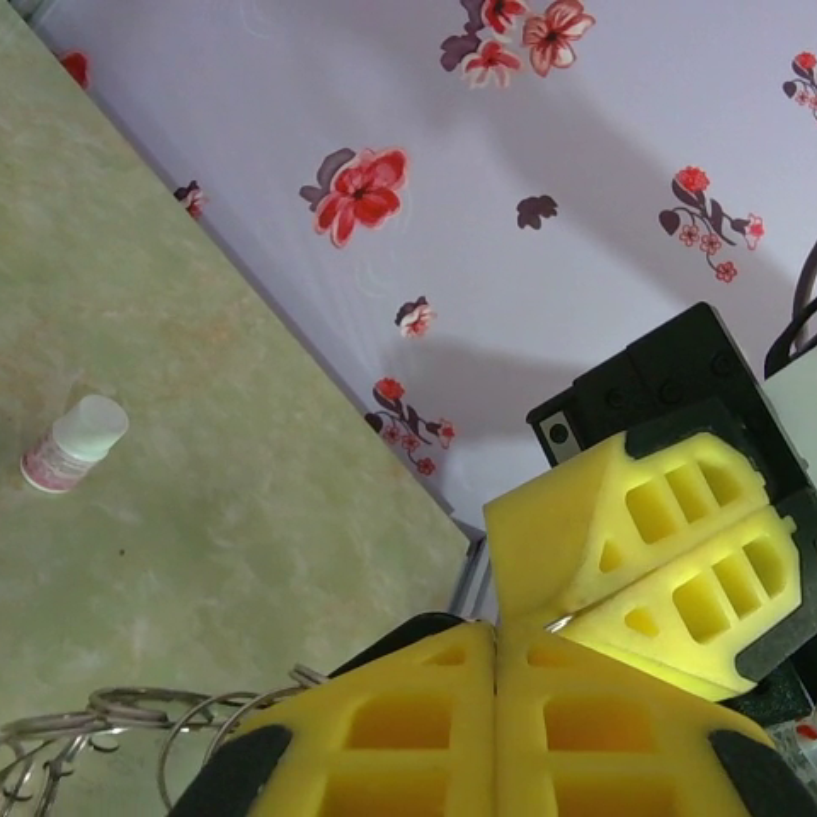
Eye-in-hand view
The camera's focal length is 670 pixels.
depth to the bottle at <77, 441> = 33 cm
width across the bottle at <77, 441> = 3 cm
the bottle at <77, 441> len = 6 cm
